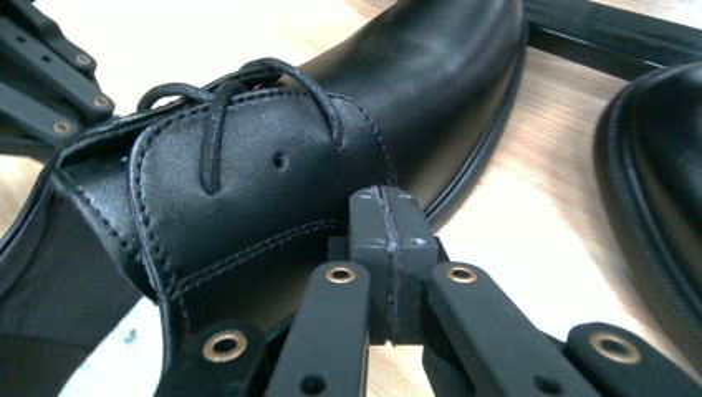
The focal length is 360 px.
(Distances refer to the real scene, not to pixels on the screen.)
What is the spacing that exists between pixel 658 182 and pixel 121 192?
0.159 m

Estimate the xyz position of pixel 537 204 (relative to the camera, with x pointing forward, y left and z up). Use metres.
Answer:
(0.160, -0.084, -0.003)

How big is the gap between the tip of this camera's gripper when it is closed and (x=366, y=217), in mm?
23

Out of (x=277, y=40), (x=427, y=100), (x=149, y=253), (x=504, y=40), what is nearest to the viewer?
(x=149, y=253)

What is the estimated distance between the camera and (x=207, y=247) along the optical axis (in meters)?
0.083

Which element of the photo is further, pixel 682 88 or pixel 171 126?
pixel 682 88

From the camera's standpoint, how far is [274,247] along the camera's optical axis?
92 millimetres

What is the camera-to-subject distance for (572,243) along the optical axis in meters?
0.150

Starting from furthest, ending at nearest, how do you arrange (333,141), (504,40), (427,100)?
(504,40) > (427,100) > (333,141)

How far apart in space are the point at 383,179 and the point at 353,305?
0.196 feet

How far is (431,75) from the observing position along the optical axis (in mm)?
125

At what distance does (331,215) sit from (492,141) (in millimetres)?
103

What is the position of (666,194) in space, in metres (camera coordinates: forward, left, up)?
(0.117, -0.104, 0.001)

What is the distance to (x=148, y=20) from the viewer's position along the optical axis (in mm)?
293

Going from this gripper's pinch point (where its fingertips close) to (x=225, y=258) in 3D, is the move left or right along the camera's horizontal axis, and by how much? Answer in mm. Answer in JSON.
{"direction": "left", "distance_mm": 38}

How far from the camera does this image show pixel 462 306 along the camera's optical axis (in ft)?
0.204

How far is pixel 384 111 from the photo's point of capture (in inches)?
4.35

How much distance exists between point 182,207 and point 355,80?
2.61 inches

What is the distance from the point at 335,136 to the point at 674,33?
0.181 m

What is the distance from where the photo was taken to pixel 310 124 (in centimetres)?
9.7

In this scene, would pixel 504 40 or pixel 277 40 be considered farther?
pixel 277 40

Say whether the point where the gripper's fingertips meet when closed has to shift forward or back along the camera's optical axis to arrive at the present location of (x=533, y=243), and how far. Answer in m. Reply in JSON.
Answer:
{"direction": "forward", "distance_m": 0.041}

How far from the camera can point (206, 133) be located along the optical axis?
0.281 ft

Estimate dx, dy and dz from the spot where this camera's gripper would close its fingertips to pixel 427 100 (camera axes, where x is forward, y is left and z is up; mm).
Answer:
(9, -17, 40)

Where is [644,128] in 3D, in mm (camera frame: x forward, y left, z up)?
(125, -103, 25)

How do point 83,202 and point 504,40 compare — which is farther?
point 504,40

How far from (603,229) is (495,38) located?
0.092 meters
